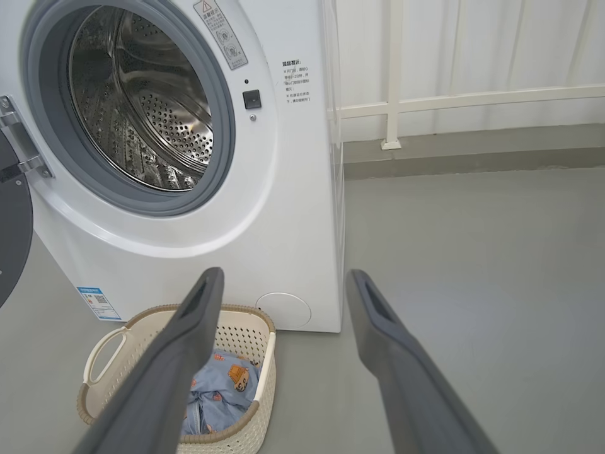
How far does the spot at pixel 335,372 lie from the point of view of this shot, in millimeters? 552 millimeters
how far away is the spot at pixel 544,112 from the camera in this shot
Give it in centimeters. 119.0 centimeters
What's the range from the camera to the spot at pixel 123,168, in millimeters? 554 millimeters
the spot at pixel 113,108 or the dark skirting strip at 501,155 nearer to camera The spot at pixel 113,108
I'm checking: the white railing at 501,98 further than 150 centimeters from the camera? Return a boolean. False
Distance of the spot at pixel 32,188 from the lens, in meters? 0.489 meters
